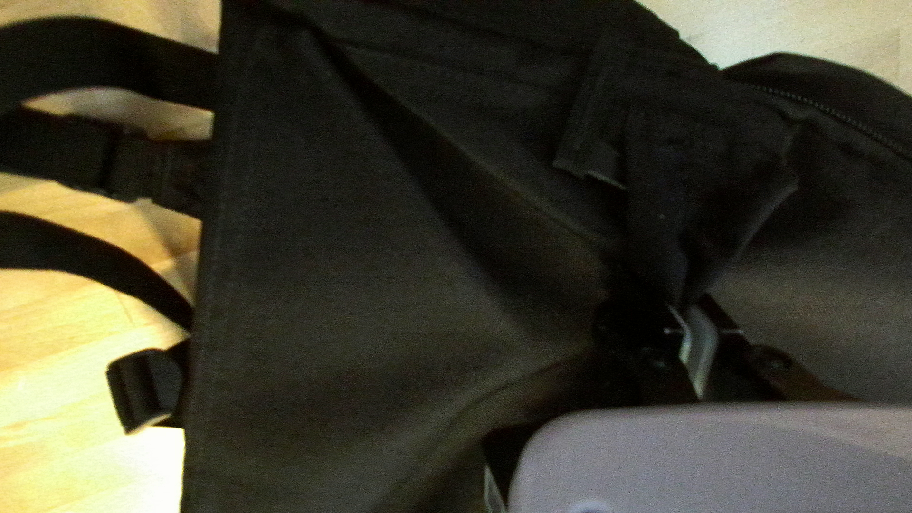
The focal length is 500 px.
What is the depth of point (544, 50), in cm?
18.9
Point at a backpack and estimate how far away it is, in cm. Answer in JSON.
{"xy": [486, 182], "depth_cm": 19.4}
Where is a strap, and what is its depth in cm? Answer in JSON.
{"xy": [74, 150], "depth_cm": 22.2}
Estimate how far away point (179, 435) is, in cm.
28.1
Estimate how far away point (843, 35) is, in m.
0.279
